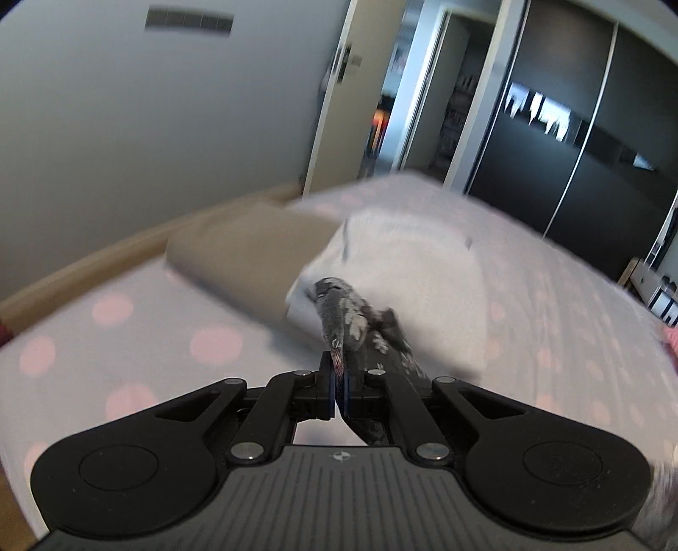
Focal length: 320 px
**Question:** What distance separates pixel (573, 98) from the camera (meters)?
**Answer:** I'd estimate 1.52 m.

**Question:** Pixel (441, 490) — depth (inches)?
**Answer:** 2 in, roughly.

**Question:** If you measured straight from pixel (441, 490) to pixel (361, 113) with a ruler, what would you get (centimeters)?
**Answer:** I get 253 cm.

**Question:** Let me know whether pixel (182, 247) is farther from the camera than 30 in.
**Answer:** no

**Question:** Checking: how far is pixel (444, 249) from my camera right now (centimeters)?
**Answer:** The camera is 52 cm from pixel (444, 249).

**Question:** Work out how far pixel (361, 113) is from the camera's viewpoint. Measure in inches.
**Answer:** I'd estimate 86 in.

